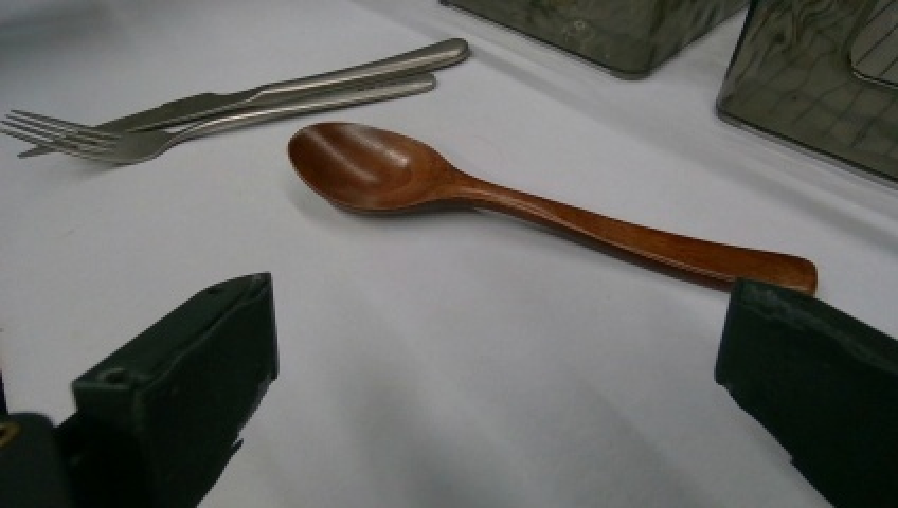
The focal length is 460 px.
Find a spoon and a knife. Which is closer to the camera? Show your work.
Spoon: at (371, 170), depth ~ 17.1 cm
Knife: at (443, 53), depth ~ 23.1 cm
Comparison: 17.1 < 23.1
Closer to the camera: spoon
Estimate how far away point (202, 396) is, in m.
0.061
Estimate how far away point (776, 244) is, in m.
0.141
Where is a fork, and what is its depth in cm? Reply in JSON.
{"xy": [92, 142], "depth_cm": 22.1}
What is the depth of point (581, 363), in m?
0.126
